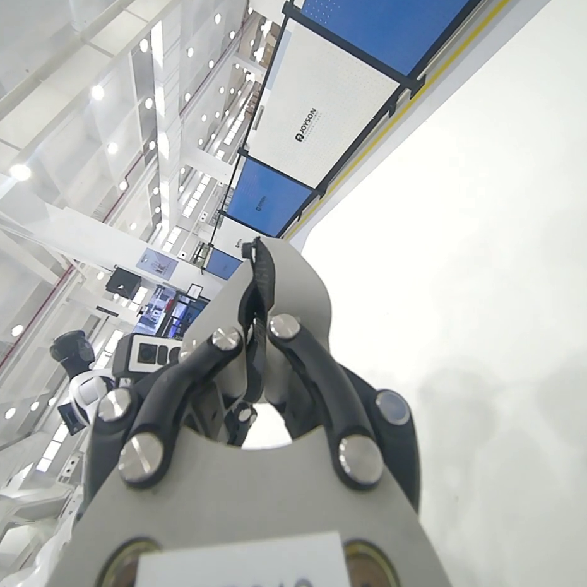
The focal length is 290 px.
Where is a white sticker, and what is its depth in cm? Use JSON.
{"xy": [300, 573], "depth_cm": 4.5}
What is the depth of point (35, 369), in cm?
547.7
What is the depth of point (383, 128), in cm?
227.7
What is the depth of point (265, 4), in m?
5.620
